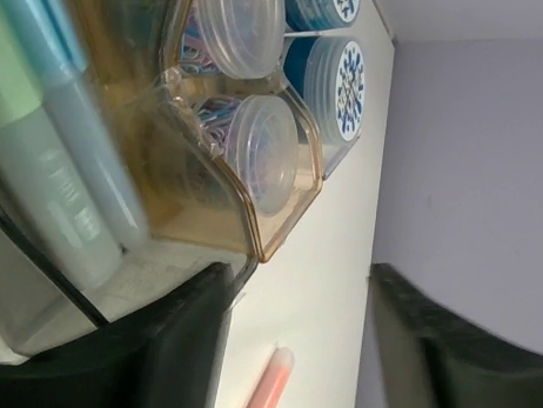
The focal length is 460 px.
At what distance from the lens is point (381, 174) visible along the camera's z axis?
729 millimetres

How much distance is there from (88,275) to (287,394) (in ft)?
0.947

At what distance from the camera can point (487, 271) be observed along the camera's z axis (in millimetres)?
643

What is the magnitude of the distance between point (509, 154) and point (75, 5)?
0.630 m

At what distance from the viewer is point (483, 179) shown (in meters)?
0.660

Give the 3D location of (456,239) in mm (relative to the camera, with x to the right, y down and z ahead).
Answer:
(278, 53, 667)

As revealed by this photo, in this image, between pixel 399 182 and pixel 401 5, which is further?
pixel 399 182

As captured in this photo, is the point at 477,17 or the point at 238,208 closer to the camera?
the point at 238,208

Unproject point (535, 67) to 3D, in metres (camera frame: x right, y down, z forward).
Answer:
(0.387, -0.201, 0.645)

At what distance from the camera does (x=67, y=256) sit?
17.8 centimetres

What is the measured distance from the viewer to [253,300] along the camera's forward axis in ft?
1.126

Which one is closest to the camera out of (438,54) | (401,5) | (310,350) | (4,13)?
(4,13)

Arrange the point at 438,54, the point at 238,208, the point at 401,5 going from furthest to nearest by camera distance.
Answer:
the point at 438,54
the point at 401,5
the point at 238,208

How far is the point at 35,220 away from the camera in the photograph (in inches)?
6.63

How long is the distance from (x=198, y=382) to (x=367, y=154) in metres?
0.508

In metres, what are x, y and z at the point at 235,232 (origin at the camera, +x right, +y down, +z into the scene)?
(-0.015, 0.012, 0.204)

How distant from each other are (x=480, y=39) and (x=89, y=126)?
0.661m

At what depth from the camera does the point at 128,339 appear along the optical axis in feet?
0.285

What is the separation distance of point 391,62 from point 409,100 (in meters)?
0.083

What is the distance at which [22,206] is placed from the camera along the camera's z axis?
164 millimetres

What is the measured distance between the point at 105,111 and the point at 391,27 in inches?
23.68

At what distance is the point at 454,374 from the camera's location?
61mm

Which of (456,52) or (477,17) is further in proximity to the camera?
(456,52)
